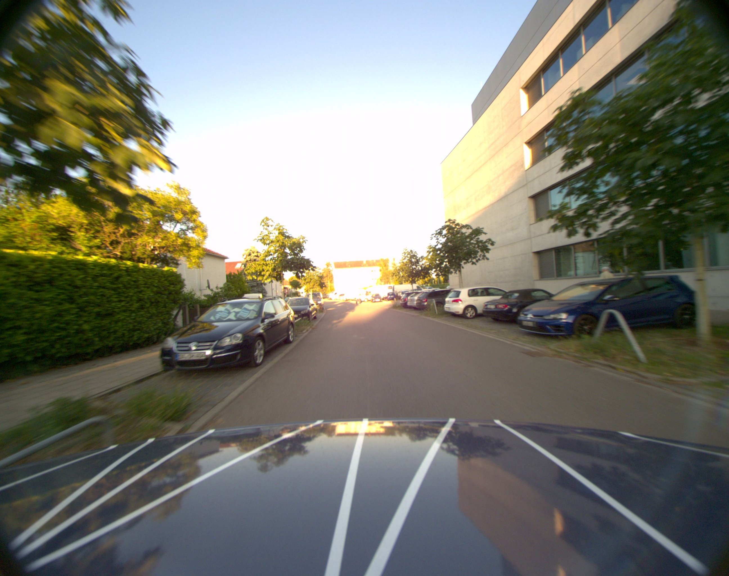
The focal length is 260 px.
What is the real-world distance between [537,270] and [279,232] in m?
15.4

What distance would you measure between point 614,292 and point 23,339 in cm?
1299

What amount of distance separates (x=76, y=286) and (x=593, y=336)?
12.2 m

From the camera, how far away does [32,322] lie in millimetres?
4962

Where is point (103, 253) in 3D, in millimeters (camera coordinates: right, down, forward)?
(-9524, -1348, 9274)

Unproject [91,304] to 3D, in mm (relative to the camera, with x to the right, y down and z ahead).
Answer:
(-6533, 319, 6088)

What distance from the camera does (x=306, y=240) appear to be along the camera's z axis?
37.5 feet

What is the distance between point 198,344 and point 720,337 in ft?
36.0

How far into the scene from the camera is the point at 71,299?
5691 millimetres

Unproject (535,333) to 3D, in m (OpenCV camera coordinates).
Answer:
(4.65, 1.18, 7.02)

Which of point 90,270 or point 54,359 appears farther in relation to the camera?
point 90,270

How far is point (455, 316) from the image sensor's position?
1216 centimetres

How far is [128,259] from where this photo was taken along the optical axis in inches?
358

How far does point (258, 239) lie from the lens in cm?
1041

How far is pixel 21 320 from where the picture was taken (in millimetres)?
4785

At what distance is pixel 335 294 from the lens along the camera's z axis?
73.1m

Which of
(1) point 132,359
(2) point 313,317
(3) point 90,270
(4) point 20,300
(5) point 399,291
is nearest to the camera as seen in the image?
(4) point 20,300

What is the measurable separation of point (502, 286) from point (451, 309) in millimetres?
9541

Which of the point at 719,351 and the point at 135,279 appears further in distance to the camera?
the point at 135,279

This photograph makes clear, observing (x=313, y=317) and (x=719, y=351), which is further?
(x=313, y=317)

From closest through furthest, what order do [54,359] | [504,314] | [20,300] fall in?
[20,300]
[54,359]
[504,314]

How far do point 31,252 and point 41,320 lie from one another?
268 centimetres

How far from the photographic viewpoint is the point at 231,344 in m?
4.84
